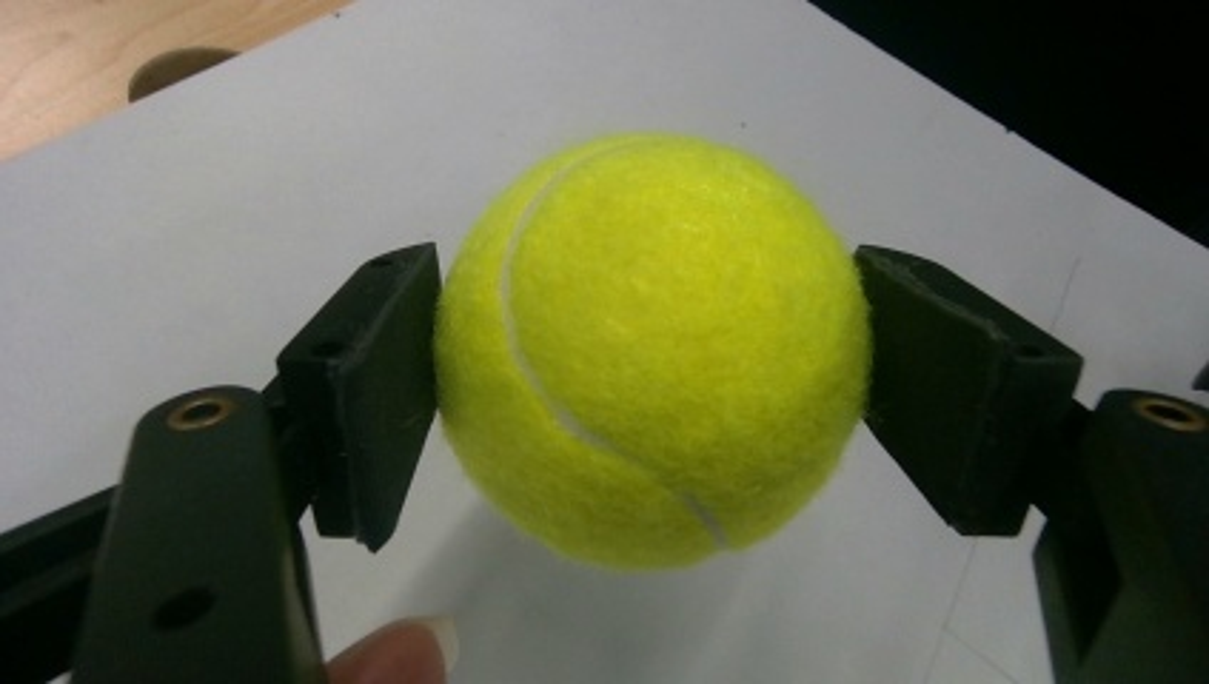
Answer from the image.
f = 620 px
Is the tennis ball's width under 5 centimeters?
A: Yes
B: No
B

